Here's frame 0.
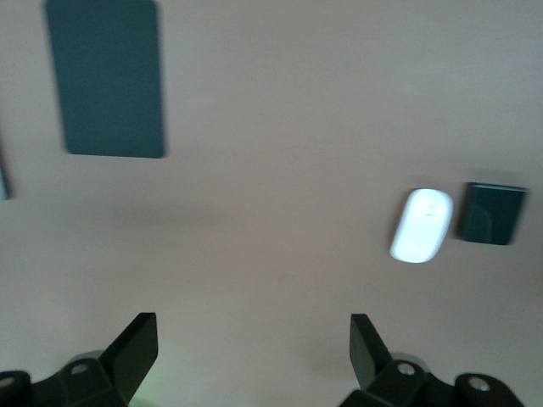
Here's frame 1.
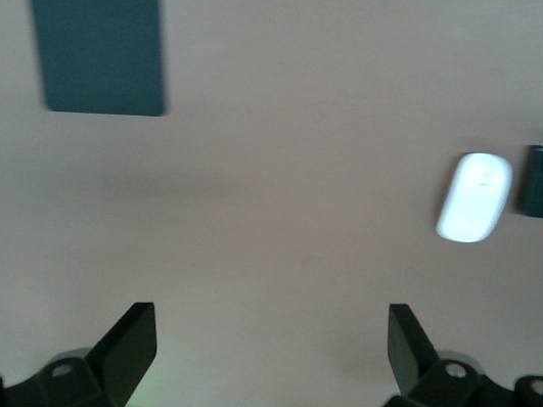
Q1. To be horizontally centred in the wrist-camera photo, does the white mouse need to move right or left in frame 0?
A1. Left

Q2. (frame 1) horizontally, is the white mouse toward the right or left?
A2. Right

